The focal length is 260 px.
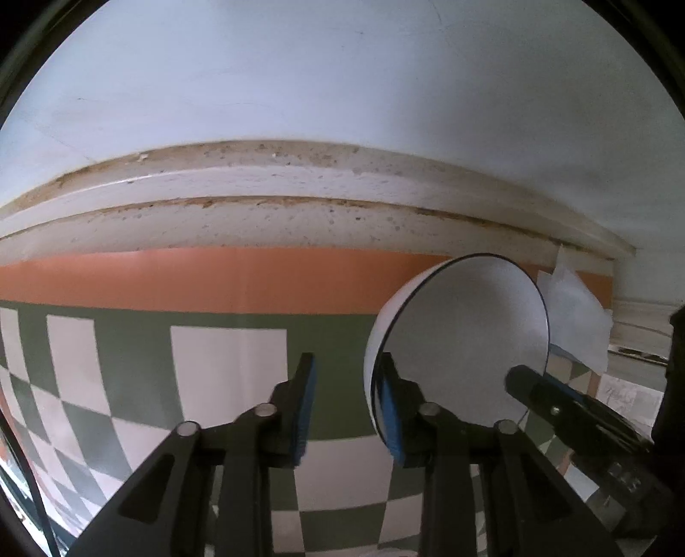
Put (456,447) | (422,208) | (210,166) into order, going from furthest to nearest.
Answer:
(422,208) → (210,166) → (456,447)

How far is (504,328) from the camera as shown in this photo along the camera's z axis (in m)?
0.138

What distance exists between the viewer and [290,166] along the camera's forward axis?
118mm

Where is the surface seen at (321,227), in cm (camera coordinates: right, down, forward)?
(-1.3, -3.6, 15.7)

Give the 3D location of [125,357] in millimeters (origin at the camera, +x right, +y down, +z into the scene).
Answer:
(-156, 50, 136)

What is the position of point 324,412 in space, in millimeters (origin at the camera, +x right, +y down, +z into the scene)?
(-12, 83, 160)

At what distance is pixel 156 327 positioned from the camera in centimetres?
14.0

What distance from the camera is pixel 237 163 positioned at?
11.2cm

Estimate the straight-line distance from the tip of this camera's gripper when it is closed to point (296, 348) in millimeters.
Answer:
38

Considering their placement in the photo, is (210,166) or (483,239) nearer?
(210,166)

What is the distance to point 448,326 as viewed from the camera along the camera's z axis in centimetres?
14.0

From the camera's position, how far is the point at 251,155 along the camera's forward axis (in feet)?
0.358

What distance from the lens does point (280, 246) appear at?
15.3 centimetres

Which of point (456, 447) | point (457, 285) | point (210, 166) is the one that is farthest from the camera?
point (457, 285)

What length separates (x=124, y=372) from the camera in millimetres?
135

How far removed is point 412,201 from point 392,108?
80mm

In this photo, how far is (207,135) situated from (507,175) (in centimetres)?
16.3

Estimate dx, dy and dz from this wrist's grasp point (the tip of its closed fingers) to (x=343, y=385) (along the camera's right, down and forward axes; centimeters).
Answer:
(0.1, 2.8, 3.1)

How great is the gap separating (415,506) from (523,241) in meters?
0.261

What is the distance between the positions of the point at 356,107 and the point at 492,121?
0.056m

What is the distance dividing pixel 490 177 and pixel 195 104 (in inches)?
6.24

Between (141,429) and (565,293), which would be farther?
(565,293)

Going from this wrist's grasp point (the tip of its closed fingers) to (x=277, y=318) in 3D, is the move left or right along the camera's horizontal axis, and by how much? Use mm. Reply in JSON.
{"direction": "left", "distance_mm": 39}

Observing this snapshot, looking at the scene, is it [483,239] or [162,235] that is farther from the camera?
[483,239]

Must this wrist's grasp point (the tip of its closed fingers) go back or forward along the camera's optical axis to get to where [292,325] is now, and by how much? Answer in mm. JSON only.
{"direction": "forward", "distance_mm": 25}

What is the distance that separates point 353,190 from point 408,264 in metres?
0.059

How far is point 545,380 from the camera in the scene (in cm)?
10.7
